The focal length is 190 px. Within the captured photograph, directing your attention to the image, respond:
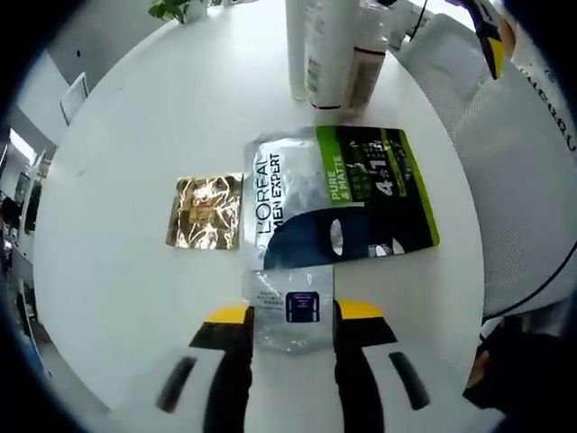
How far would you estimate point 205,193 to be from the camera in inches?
5.76

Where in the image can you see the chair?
(523, 171)

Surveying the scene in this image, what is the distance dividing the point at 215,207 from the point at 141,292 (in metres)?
0.11

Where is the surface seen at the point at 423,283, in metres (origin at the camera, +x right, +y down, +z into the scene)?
(0.106, 0.055, 0.121)

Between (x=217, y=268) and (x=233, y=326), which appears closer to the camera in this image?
(x=233, y=326)

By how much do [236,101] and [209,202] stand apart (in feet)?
0.40

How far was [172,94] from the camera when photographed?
196 millimetres

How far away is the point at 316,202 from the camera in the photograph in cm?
13.9

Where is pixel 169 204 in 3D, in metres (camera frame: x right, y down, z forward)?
(-0.110, -0.010, 0.145)

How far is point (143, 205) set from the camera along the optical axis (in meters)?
0.15

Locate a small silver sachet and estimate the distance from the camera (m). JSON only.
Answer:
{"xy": [290, 308], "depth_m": 0.120}

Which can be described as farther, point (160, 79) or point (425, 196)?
point (160, 79)

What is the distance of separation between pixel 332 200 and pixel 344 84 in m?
0.09

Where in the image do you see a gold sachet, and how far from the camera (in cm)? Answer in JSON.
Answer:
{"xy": [205, 210], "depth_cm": 14.2}

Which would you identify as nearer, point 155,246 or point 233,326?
point 233,326

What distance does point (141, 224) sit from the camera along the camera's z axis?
0.14 m

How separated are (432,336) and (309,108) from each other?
0.25 meters

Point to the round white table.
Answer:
(135, 118)

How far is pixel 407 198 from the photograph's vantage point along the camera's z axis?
0.459ft

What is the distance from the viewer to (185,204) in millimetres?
144

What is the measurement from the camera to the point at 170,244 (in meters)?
0.13
